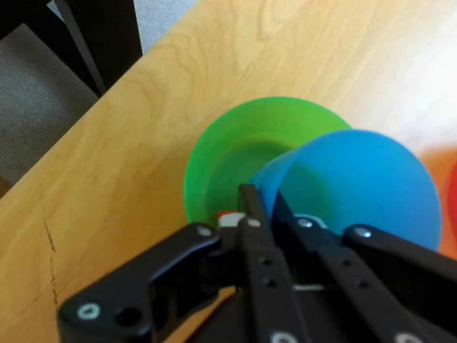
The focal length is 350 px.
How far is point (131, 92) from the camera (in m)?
0.262
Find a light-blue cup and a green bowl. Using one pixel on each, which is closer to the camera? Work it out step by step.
Light-blue cup: pixel (351, 180), depth ≈ 19.0 cm
Green bowl: pixel (270, 124), depth ≈ 23.9 cm
Depths: 19.0 < 23.9
Answer: light-blue cup
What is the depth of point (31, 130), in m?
1.038
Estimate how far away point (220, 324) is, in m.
0.084
